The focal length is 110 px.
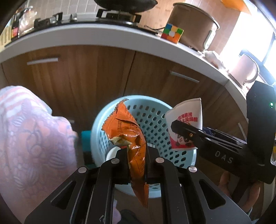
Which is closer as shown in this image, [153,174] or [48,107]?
[153,174]

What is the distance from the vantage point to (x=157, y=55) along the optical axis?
0.859 ft

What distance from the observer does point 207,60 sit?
0.341 meters

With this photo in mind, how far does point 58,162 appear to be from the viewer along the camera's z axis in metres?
0.114

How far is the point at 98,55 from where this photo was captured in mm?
248

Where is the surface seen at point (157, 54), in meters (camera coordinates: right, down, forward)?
(0.052, -0.167, 0.258)

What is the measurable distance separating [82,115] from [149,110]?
0.308m

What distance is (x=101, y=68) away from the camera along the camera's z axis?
0.285m

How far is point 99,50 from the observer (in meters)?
0.238

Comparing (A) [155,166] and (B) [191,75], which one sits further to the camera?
(B) [191,75]

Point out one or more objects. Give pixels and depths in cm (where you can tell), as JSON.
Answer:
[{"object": "pink patterned cloth", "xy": [33, 137]}, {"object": "orange snack wrapper", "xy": [131, 135], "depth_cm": 9.2}, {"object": "brown cooker", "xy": [193, 25]}, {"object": "colour cube", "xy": [172, 33], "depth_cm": 23.9}]

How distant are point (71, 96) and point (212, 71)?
0.552 metres

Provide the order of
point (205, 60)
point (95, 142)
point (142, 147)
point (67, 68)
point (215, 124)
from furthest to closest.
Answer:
point (215, 124), point (205, 60), point (67, 68), point (95, 142), point (142, 147)

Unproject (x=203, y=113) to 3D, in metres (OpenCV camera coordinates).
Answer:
(0.375, -0.004, 0.534)

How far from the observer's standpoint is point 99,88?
1.136 ft

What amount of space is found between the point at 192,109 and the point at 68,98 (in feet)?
1.353

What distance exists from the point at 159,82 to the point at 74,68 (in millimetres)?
291

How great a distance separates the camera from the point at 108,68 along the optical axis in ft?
0.957
